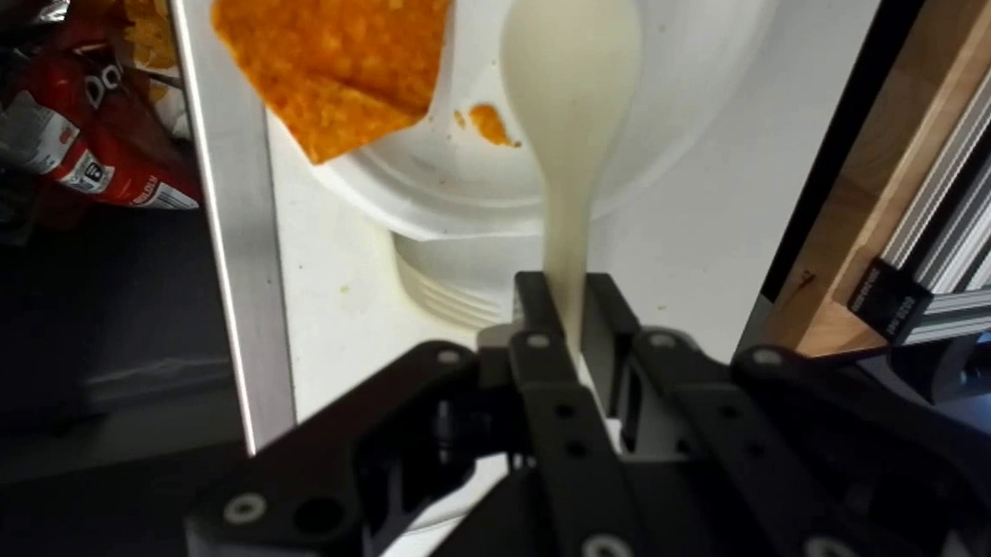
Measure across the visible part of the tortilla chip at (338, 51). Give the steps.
Physical span ≈ 5.3 cm
Opposite edges: (252, 84), (450, 10)
Span in pixels = √((450 - 252)² + (84 - 10)²) = 211 px
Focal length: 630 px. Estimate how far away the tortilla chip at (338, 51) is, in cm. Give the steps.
Depth = focal length · physical span / span in pixels = 630 · 5.3 / 211 = 15.8 cm
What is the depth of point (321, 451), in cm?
9.5
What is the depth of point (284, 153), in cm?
17.4
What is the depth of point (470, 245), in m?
0.21
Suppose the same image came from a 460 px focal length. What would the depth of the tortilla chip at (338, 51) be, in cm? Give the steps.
Depth = focal length · physical span / span in pixels = 460 · 5.3 / 211 = 11.6 cm
